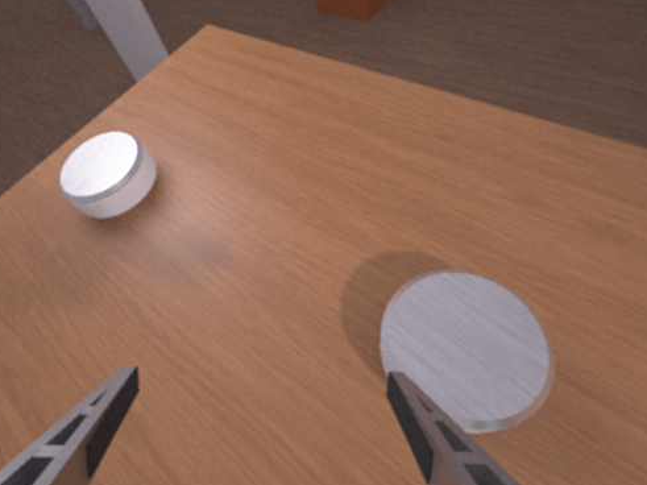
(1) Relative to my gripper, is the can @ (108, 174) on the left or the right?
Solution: Left
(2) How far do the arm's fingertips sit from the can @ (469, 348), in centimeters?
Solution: 13.1 cm
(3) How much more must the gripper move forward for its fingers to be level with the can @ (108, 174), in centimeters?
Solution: 22.6 cm
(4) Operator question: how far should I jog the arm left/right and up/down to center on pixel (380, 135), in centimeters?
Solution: Right by 10.0 cm / up by 8.8 cm
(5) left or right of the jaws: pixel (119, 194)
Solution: Left
